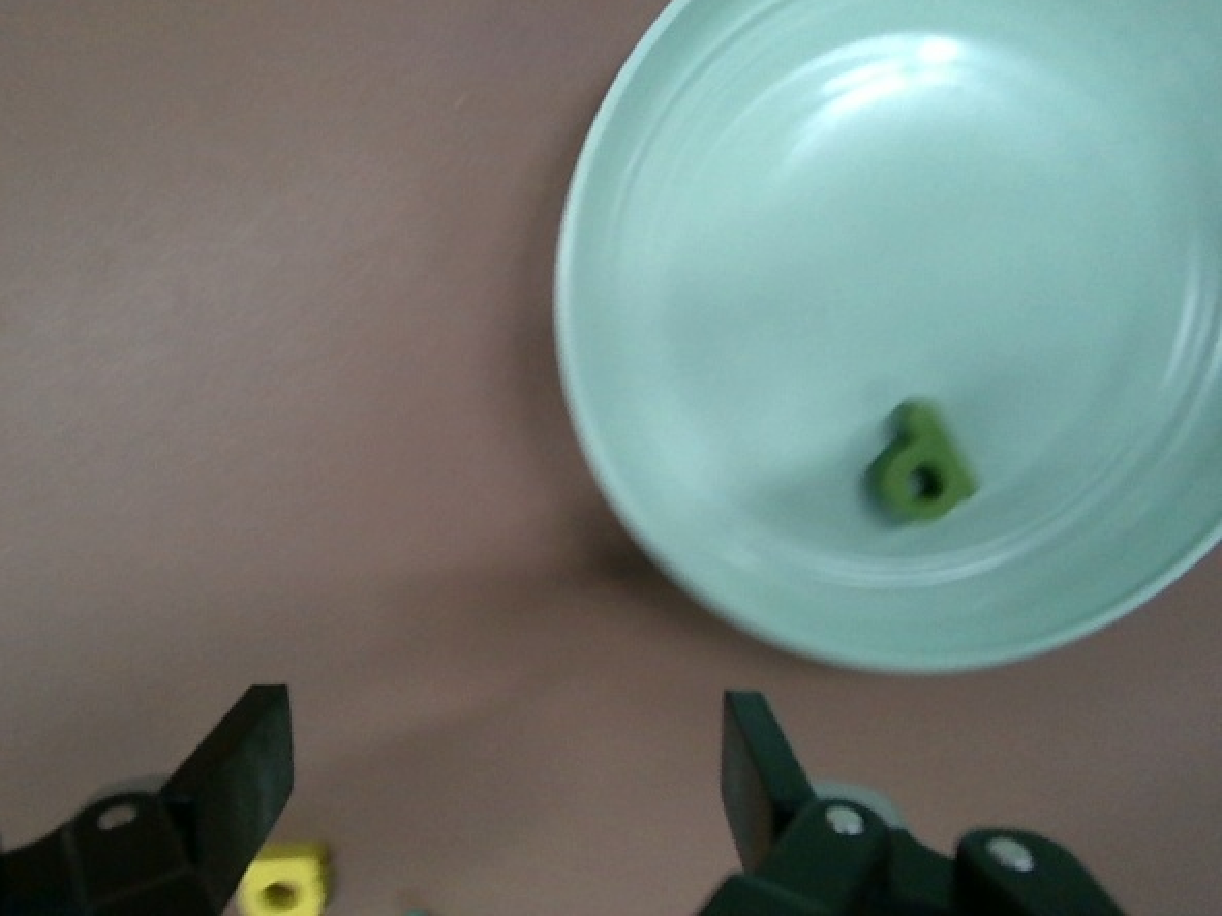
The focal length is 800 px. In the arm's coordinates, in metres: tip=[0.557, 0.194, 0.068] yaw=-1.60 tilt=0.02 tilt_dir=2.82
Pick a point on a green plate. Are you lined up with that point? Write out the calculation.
Green plate: at (902, 162)
Spot straight below the gripper: (527, 592)
Error right in the image ~ 0.105 m
Error up in the image ~ 0.121 m
Image right, in the arm's axes = (cos(yaw), sin(yaw)) = (cos(-1.60), sin(-1.60)) = (-0.029, -1.000)
Image up, in the arm's axes = (-sin(yaw), cos(yaw)) = (1.000, -0.029)
Move = error right * image right + error up * image up = 0.105 * (-0.029, -1.000) + 0.121 * (1.000, -0.029) = (0.118, -0.109) m
Goal = tip + move = (0.557, 0.194) + (0.118, -0.109) = (0.675, 0.085) m
Distance to move = sqrt(0.118**2 + (-0.109)**2) = 0.161 m
Lined up (within 0.02 m)? 0.161 >= 0.02, so no
